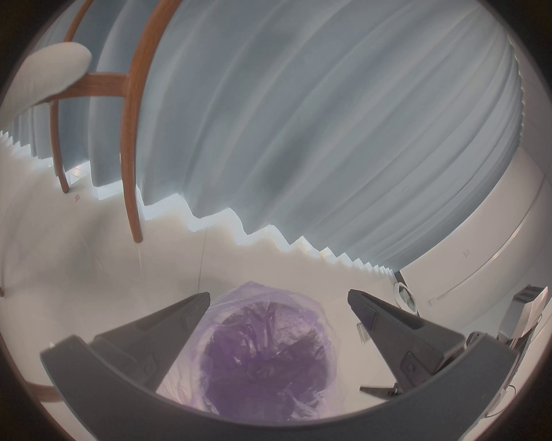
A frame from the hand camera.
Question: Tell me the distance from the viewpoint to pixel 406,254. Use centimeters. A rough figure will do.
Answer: 111 centimeters.

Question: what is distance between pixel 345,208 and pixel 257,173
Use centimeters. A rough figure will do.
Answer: 41 centimeters.

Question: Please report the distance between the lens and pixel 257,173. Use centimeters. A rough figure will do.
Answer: 44 centimeters.

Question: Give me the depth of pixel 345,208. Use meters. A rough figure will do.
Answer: 0.61 meters.

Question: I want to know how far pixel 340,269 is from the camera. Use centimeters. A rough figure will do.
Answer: 84 centimeters.

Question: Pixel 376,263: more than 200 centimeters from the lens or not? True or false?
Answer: False.

